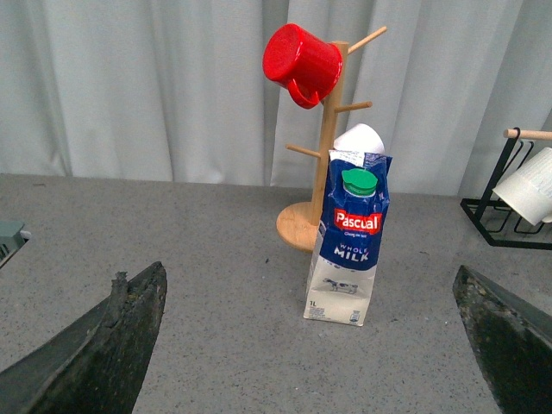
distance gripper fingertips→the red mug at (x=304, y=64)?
roughly 329 mm

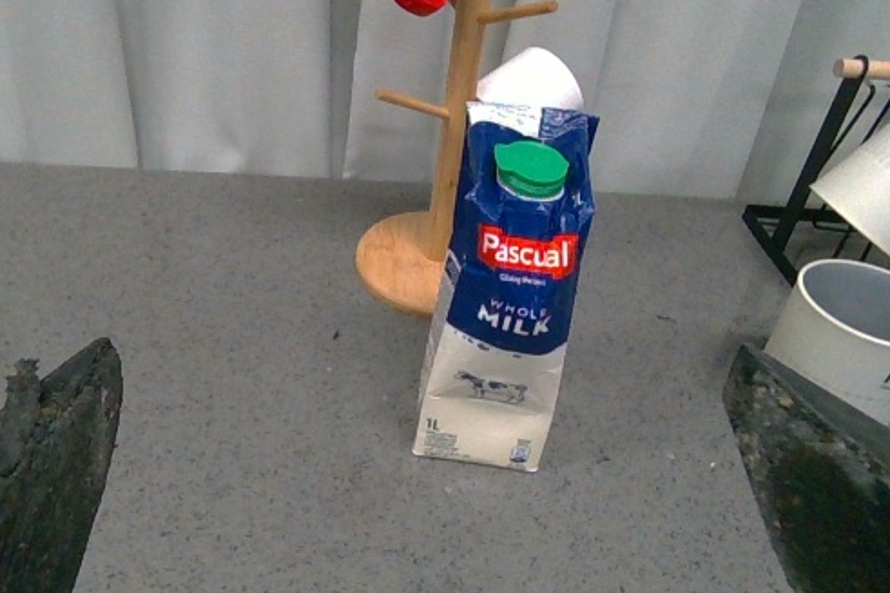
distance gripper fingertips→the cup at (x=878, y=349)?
roughly 406 mm

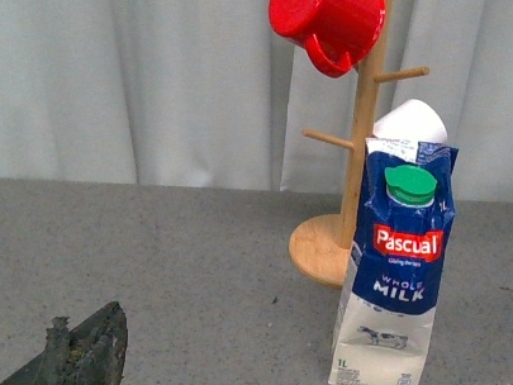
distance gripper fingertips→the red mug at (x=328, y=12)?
roughly 329 mm

